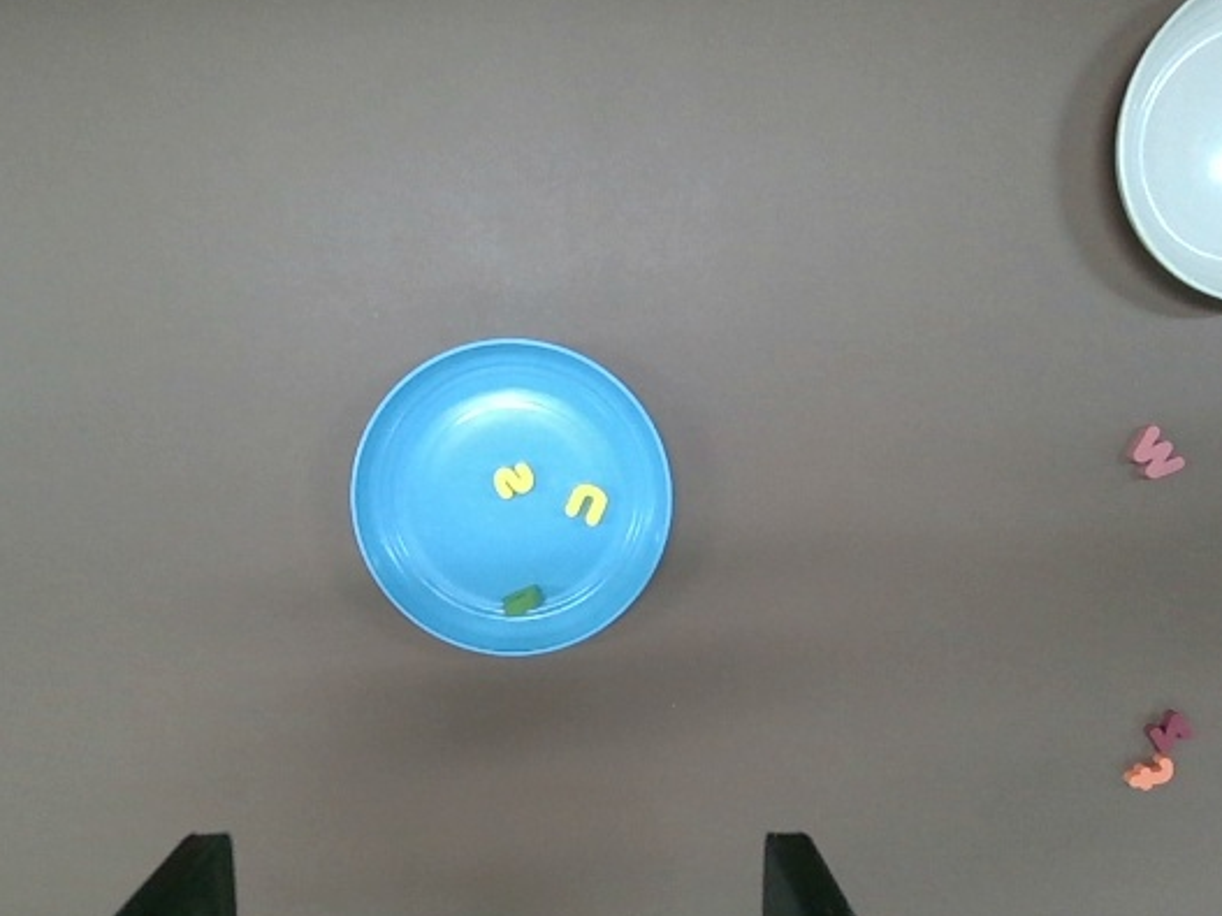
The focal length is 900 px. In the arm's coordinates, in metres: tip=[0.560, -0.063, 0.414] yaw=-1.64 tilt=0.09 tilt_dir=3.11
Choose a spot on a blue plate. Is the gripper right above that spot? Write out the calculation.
Blue plate: pixel (471, 543)
Where the gripper would land: (540, 494)
Offset right in the image: about -0.044 m
Offset up in the image: about -0.031 m
Image right, in the arm's axes = (cos(yaw), sin(yaw)) = (cos(-1.64), sin(-1.64)) = (-0.069, -0.998)
Image up, in the arm's axes = (-sin(yaw), cos(yaw)) = (0.998, -0.069)
Move = offset right * image right + offset up * image up = -0.044 * (-0.069, -0.998) + (-0.031) * (0.998, -0.069) = (-0.028, 0.046) m
New position = tip + move = (0.560, -0.063) + (-0.028, 0.046) = (0.532, -0.017) m
Distance to move = sqrt((-0.028)^2 + 0.046^2) = 0.054 m
Lined up (within 0.02 m)? 0.054 >= 0.02, so no
